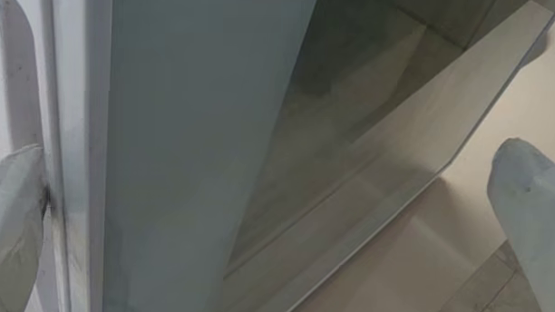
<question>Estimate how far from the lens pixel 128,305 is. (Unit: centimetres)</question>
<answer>Approx. 18.6 centimetres</answer>
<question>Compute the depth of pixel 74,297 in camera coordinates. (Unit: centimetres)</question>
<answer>Approx. 16.9 centimetres</answer>
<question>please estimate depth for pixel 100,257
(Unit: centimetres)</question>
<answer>Approx. 15.6 centimetres</answer>
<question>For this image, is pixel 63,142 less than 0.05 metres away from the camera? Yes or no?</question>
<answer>No</answer>
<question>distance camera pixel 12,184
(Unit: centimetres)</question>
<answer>Approx. 13.0 centimetres</answer>
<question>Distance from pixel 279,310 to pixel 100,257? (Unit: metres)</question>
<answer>Approx. 0.244 metres</answer>
